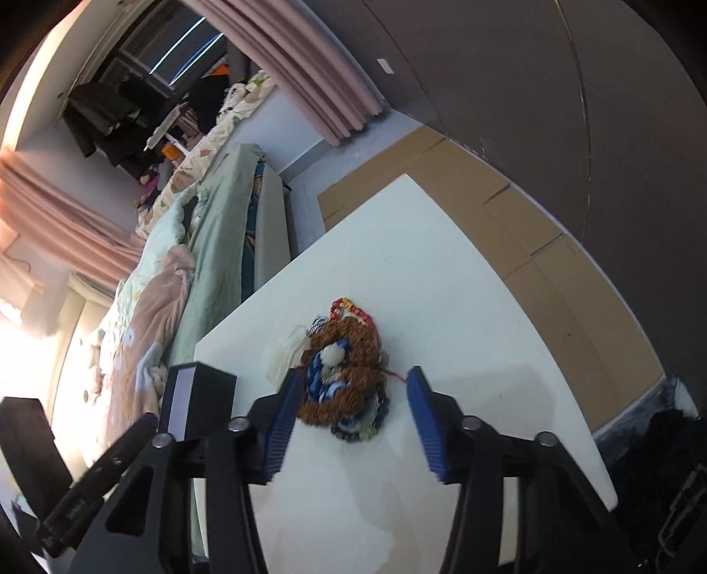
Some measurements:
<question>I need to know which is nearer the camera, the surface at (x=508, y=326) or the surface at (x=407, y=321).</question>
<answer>surface at (x=508, y=326)</answer>
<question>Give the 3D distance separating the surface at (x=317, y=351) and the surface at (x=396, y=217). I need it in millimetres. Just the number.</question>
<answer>158</answer>
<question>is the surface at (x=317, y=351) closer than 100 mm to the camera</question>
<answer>no</answer>
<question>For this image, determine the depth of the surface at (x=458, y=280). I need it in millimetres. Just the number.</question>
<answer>199</answer>
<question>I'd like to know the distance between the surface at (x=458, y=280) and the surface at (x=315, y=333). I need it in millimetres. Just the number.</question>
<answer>130</answer>
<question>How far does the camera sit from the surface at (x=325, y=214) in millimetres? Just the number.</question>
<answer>1233</answer>
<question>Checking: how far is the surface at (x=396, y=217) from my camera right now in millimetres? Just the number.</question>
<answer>272</answer>
